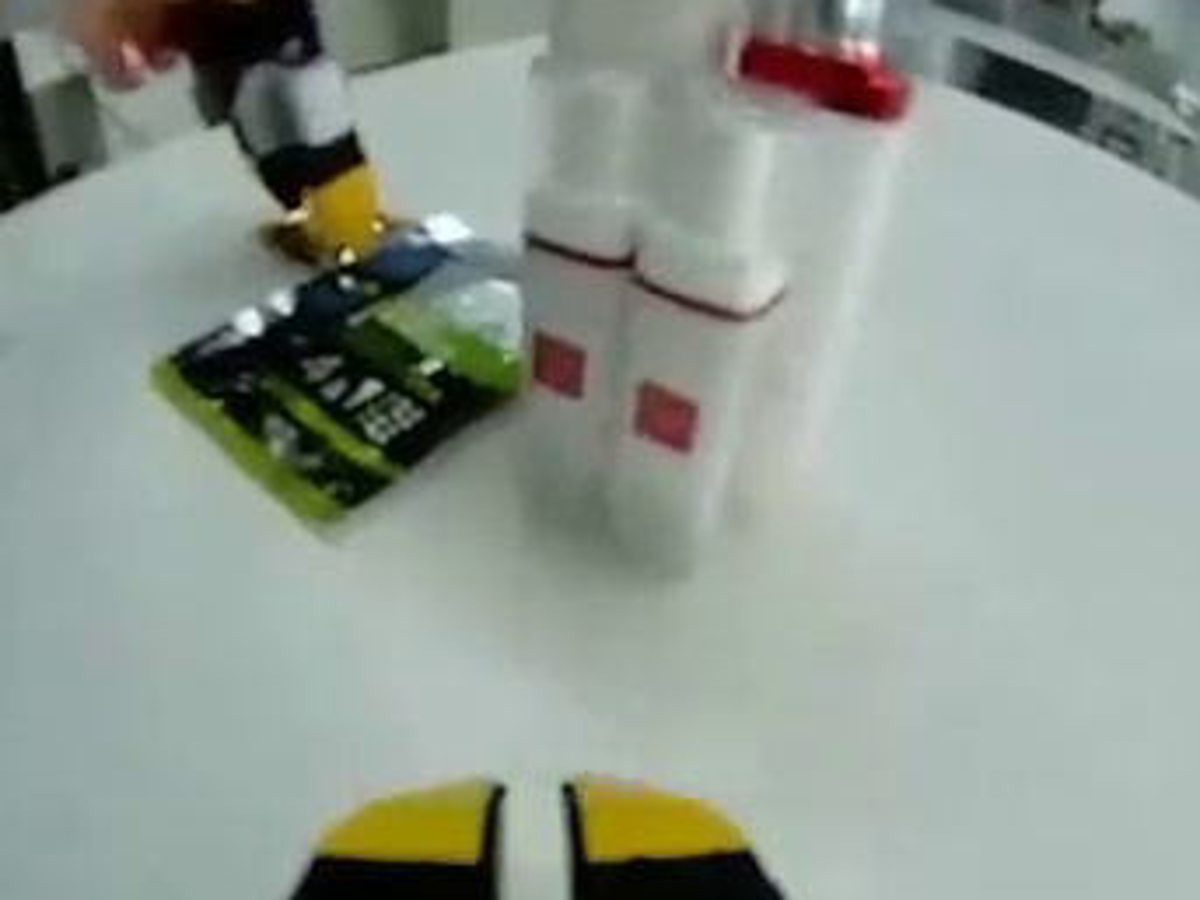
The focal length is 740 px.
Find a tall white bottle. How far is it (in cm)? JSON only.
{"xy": [708, 267], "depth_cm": 13.4}
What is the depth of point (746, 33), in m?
0.14
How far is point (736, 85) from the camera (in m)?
0.13
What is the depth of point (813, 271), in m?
0.15
